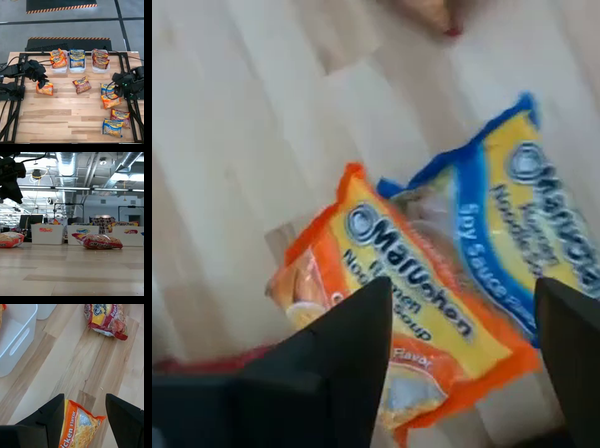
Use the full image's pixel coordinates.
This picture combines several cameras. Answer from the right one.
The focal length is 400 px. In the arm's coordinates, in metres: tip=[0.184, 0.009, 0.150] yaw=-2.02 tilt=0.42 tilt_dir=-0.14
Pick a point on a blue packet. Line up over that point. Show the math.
Blue packet: pixel (535, 260)
Going straight down, the gripper lands at: (476, 269)
Gap right in the image ~ 0.030 m
Gap up in the image ~ 0.006 m
Image right, in the arm's axes = (cos(yaw), sin(yaw)) = (cos(-2.02), sin(-2.02)) = (-0.434, -0.901)
Image up, in the arm's axes = (-sin(yaw), cos(yaw)) = (0.901, -0.434)
Move = gap right * image right + gap up * image up = 0.030 * (-0.434, -0.901) + 0.006 * (0.901, -0.434) = (-0.008, -0.030) m
New position = tip + move = (0.184, 0.009) + (-0.008, -0.030) = (0.176, -0.021) m
Distance to move = sqrt((-0.008)**2 + (-0.030)**2) = 0.031 m
Lined up before moving (within 0.02 m)? 0.031 >= 0.02, so no
